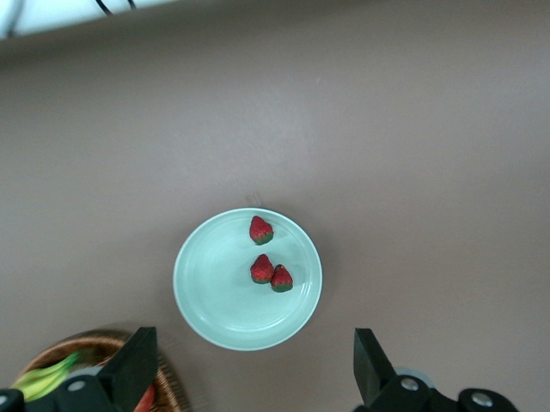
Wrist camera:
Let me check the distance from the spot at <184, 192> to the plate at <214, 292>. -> It's about 5.7 inches.
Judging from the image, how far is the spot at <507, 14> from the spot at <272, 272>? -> That's roughly 19.2 inches.
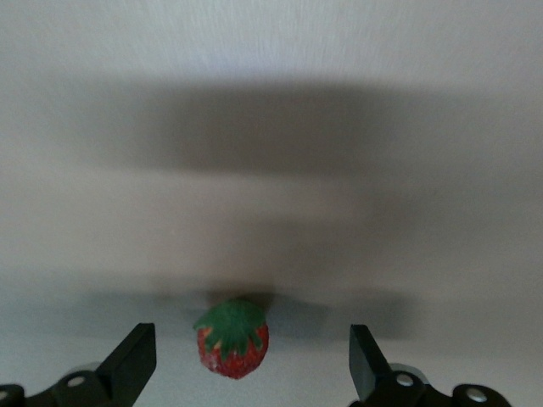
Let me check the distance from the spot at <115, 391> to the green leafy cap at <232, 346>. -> It's about 1.7 inches.
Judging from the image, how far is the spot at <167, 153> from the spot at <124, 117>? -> That's roughly 0.8 inches.
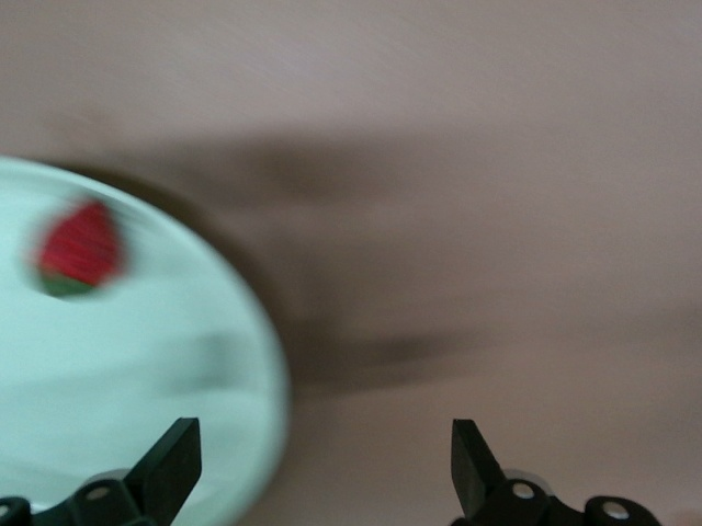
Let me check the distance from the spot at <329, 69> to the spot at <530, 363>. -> It's about 6.9 inches.
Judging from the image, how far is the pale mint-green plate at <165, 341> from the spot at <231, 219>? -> That's roughly 2.5 inches.
